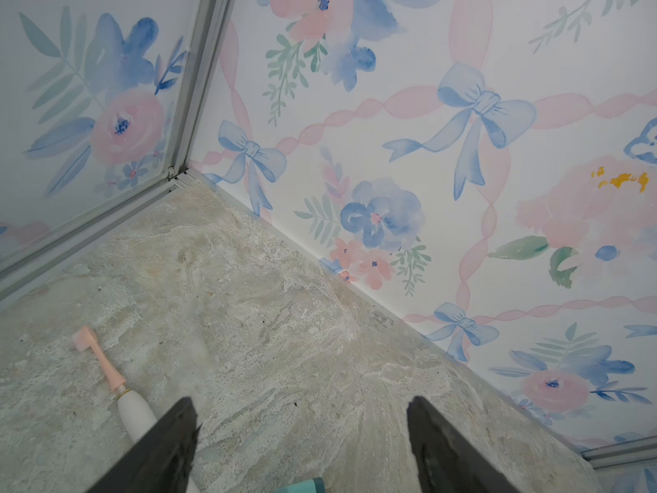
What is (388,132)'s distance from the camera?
1.546 feet

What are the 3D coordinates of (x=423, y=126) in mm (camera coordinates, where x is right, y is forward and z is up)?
(149, 459, 179)

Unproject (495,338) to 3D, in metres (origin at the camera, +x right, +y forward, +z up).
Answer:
(0.361, 0.638, -0.190)

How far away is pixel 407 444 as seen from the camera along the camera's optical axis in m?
0.438

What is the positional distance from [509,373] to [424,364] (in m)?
0.246

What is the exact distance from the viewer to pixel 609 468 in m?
0.718

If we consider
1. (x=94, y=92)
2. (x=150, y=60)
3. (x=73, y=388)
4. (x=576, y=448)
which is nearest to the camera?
(x=73, y=388)

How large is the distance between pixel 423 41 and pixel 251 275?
0.416 m

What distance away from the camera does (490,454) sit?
534mm

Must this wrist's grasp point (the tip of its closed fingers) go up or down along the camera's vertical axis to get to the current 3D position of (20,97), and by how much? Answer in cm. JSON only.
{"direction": "up", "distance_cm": 18.4}

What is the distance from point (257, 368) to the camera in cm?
36.8

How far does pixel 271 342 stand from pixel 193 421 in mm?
331

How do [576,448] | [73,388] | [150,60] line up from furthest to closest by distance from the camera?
[576,448] → [150,60] → [73,388]

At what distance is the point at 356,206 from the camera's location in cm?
54.4

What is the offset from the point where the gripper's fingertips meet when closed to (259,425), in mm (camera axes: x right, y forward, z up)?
(-76, 233, -152)

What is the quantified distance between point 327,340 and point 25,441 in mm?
364

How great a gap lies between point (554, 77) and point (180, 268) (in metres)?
0.576

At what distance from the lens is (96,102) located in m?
0.316

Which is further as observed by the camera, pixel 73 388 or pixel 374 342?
pixel 374 342

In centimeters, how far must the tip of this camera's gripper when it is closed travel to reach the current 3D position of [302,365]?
34.2

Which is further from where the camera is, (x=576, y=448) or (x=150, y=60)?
(x=576, y=448)

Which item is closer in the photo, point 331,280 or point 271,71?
point 271,71

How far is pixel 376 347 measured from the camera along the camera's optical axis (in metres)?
0.533

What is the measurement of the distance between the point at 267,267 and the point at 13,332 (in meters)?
0.323

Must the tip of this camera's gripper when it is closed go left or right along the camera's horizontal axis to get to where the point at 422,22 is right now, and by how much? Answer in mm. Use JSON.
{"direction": "right", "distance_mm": 135}

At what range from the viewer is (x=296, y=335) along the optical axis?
44.0cm

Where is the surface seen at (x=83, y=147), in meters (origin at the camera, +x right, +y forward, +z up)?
(-0.320, 0.333, 0.121)
